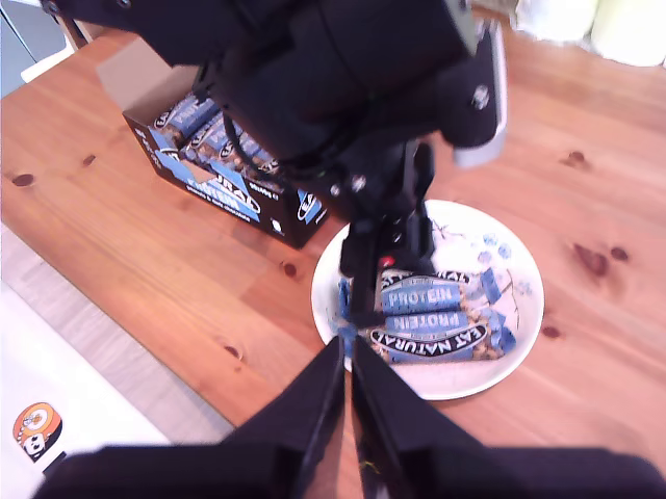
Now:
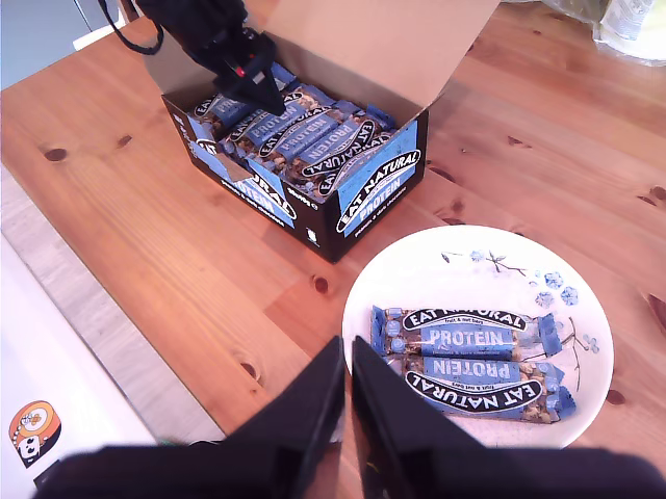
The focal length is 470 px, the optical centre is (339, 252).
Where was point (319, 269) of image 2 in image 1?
[286, 256]
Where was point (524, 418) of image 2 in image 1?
[475, 357]
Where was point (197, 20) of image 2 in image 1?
moved
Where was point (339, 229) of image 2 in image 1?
[300, 216]
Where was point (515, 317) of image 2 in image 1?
[460, 274]
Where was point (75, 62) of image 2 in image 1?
[30, 92]
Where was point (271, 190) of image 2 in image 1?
[234, 188]
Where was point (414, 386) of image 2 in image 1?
[379, 341]
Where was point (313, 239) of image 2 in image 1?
[278, 229]
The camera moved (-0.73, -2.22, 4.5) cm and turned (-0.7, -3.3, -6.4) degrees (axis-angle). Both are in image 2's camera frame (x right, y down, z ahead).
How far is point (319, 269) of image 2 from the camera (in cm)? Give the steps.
Match in image 1: (286, 256)
Lens distortion: small
With the camera's turn undone = (286, 256) rotated by (0.7, 3.3, 6.4) degrees = (313, 246)
Disparity in y = 246 - 269 = -23 px
Pixels from centre = 246 - 252 = -6 px
Depth = (focal length * move down - pixels from centre * move ahead) / disparity = (470 * (-2.22) - (-6) * 4.5) / (-23) = (-1043.4 - (-27)) / (-23) = -1016.4 / (-23) = 44.2 cm
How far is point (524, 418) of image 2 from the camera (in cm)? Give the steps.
Match in image 1: (475, 357)
Lens distortion: small
With the camera's turn undone = (475, 357) rotated by (0.7, 3.3, 6.4) degrees = (492, 369)
Disparity in y = 369 - 418 = -49 px
Pixels from centre = 369 - 252 = 117 px
Depth = (focal length * move down - pixels from centre * move ahead) / disparity = (470 * (-2.22) - 117 * 4.5) / (-49) = (-1043.4 - 526.5) / (-49) = -1569.9 / (-49) = 32.0 cm
